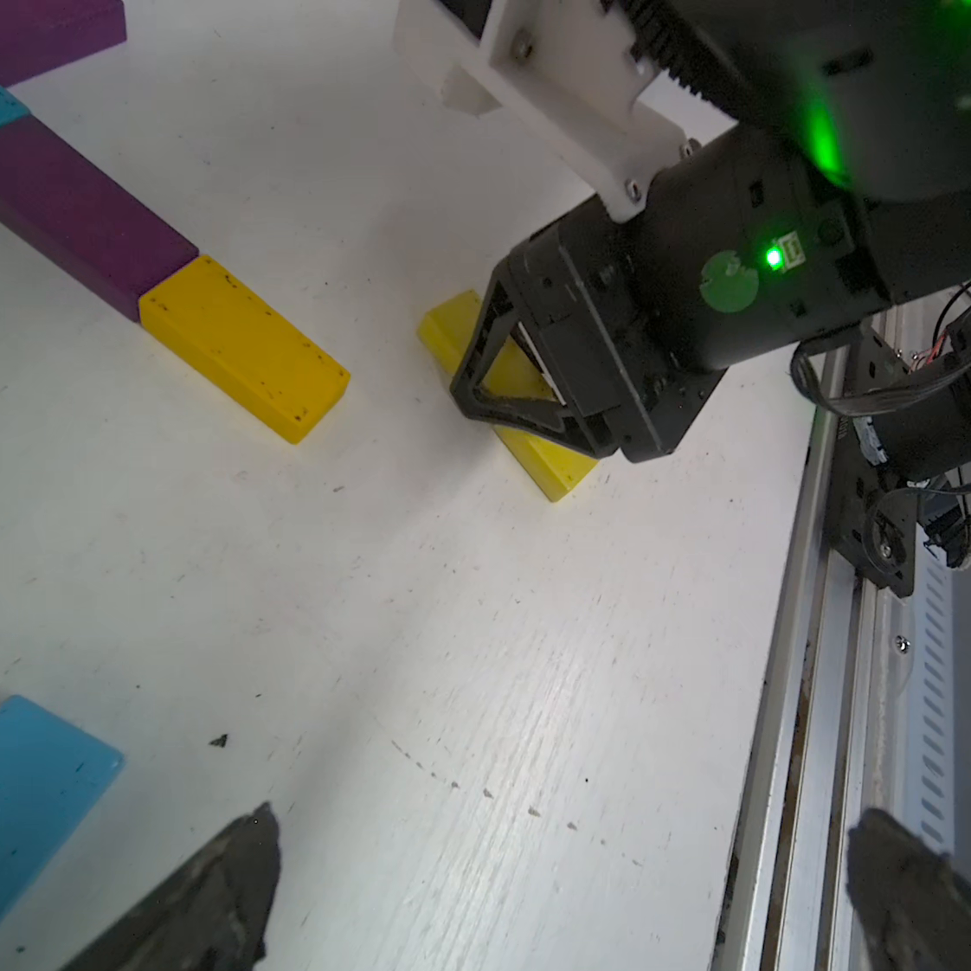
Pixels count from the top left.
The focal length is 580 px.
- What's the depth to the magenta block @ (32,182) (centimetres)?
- 17.8 centimeters.
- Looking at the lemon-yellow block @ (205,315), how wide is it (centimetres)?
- 3.1 centimeters.
